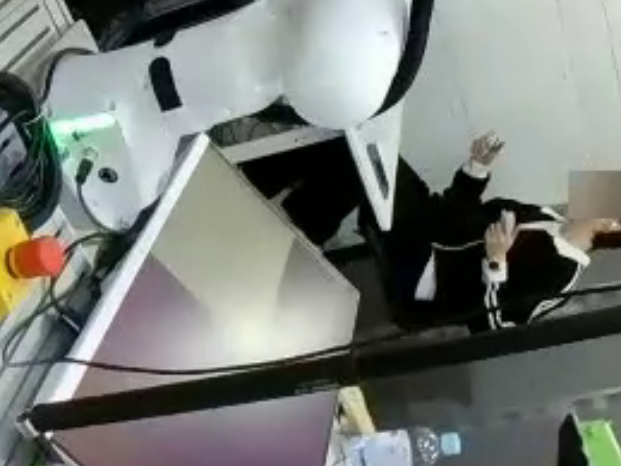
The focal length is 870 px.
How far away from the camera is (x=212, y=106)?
3.051 feet

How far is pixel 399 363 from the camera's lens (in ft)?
1.874

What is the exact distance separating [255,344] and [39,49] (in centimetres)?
47.0

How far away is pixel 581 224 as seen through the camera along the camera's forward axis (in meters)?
2.890

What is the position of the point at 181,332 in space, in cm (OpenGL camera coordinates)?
(-15.5, -12.0, -103.1)

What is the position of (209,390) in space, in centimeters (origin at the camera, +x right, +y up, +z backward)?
(-7.2, -11.3, -61.3)

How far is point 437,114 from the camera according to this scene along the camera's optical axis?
386.6cm

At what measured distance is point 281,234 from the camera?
1327 mm

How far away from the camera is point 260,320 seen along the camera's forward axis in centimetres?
117.1

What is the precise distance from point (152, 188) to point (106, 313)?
0.171 meters

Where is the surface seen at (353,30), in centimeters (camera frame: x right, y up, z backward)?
(4.1, 18.7, -78.7)

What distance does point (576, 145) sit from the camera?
3.824 m

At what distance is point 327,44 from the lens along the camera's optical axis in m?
0.797

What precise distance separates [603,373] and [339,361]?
116.98 inches

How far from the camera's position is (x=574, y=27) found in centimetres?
354.8

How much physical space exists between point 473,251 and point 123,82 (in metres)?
2.035

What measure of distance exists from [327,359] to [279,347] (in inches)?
23.45

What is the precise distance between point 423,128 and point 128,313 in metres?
3.086
